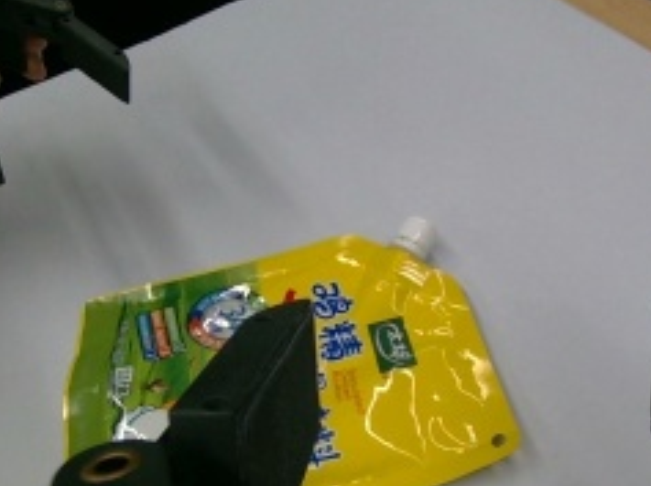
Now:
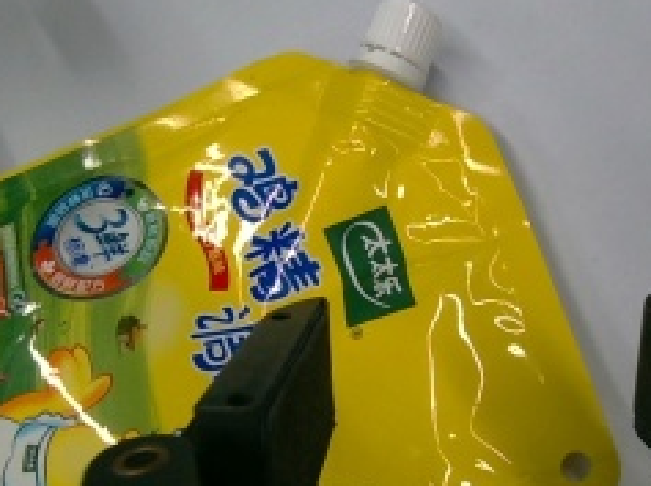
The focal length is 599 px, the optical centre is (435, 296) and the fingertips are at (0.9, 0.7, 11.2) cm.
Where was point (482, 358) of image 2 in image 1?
[450, 394]
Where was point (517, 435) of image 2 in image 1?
[467, 429]
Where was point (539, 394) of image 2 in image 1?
[480, 410]
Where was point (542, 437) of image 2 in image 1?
[481, 428]
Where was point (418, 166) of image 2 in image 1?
[422, 298]
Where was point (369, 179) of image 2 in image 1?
[393, 303]
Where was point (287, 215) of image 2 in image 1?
[345, 317]
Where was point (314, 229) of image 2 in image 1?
[361, 324]
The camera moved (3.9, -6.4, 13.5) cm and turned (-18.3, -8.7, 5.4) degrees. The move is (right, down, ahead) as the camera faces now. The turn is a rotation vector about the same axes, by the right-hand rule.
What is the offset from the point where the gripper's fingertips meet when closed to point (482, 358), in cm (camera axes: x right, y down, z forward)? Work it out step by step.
Match in image 1: (450, 394)
Lens distortion: small
Without the rotation = (450, 394) rotated by (18.3, 8.7, -5.4) degrees = (543, 195)
Parallax in y = 195 - 358 = -163 px
Pixels from centre = 195 - 296 = -101 px
Depth = (focal length · move down - pixels from centre · move ahead) / parallax = (599 · (-6.4) - (-101) · 13.5) / (-163) = (-3833.6 - (-1363.5)) / (-163) = -2470.1 / (-163) = 15.2 cm
Right of the camera = (x - centre x) · depth / focal length = (482 - 435) · 15.2 / 599 = 1.2 cm
Down from the camera = (y - centre y) · depth / focal length = (358 - 296) · 15.2 / 599 = 1.6 cm
Offset = (right, down, depth) - fingertips = (1.2, 1.6, 15.2) - (0.9, 0.7, 11.2) = (0.3, 0.9, 4.0) cm
Between the fingers? no
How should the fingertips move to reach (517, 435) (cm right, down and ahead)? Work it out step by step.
Match in image 1: (467, 429)
Lens distortion: small
Without the rotation = (467, 429) rotated by (18.3, 8.7, -5.4) degrees = (562, 228)
Parallax in y = 228 - 435 = -207 px
Pixels from centre = 228 - 296 = -68 px
Depth = (focal length · move down - pixels from centre · move ahead) / parallax = (599 · (-6.4) - (-68) · 13.5) / (-207) = (-3833.6 - (-918)) / (-207) = -2915.6 / (-207) = 14.1 cm
Right of the camera = (x - centre x) · depth / focal length = (517 - 435) · 14.1 / 599 = 1.9 cm
Down from the camera = (y - centre y) · depth / focal length = (435 - 296) · 14.1 / 599 = 3.3 cm
Offset = (right, down, depth) - fingertips = (1.9, 3.3, 14.1) - (0.9, 0.7, 11.2) = (1.0, 2.6, 2.9) cm
Between the fingers? no
